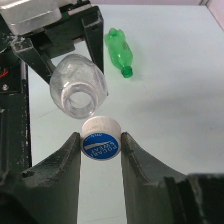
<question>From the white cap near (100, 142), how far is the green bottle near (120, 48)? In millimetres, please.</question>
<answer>Approximately 457 millimetres.</answer>
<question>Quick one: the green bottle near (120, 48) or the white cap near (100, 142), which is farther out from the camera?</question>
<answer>The green bottle is the farther one.</answer>
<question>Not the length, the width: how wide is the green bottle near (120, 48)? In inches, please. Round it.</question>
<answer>The green bottle near (120, 48): about 2 inches.</answer>
